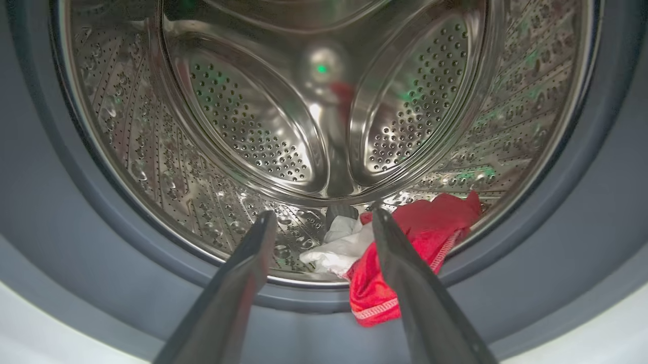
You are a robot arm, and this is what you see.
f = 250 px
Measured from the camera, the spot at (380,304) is 18 cm away.
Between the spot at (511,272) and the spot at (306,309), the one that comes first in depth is the spot at (511,272).
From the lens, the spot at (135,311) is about 16 cm away.
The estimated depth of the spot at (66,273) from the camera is 14 cm.
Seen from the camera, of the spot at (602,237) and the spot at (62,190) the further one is the spot at (62,190).
